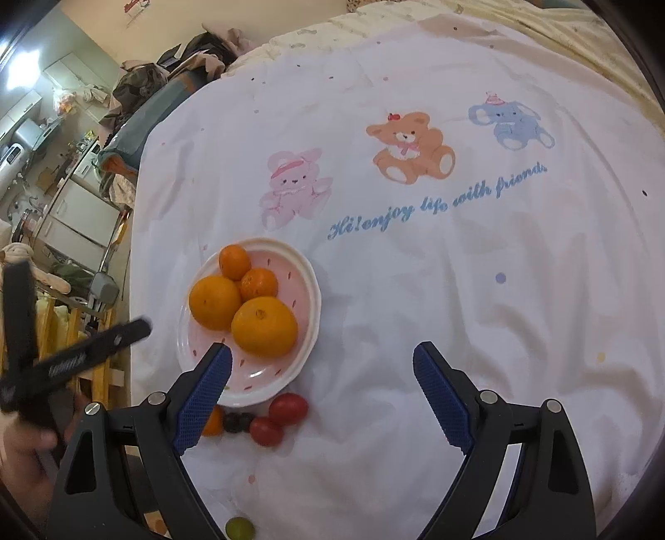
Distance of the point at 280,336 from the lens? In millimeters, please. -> 221 mm from the camera.
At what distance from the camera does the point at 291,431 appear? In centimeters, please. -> It's 20.9 cm away.
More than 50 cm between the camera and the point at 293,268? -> no
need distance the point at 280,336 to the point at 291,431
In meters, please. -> That's roughly 0.094 m.
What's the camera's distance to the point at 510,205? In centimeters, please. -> Looks like 19.9 cm.
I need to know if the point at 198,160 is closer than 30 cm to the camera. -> no
